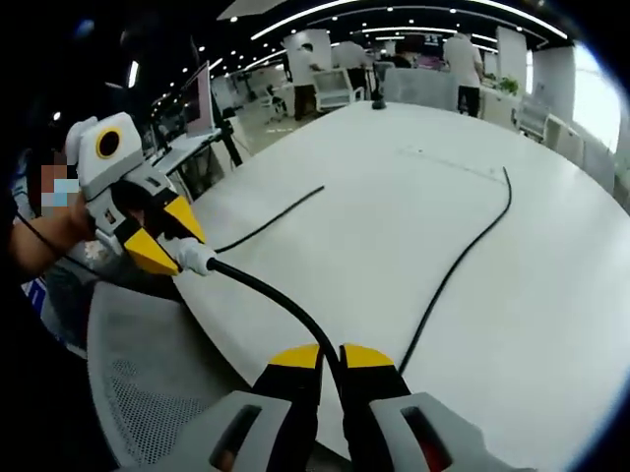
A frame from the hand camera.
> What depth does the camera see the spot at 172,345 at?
The spot at 172,345 sits about 21.4 cm away.
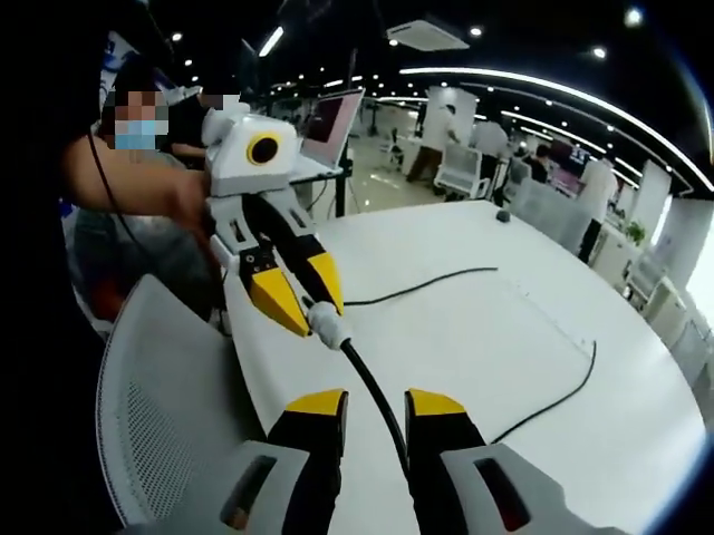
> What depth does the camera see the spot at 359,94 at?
The spot at 359,94 sits about 47.0 cm away.
